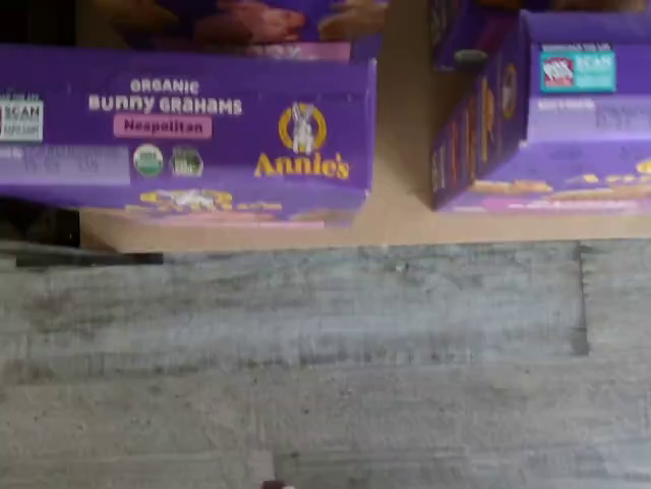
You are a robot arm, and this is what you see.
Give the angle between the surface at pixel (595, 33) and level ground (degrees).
25
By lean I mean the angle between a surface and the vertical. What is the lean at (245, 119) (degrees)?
87
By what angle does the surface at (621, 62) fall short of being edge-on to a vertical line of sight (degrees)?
89
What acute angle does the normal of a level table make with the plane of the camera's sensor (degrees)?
85
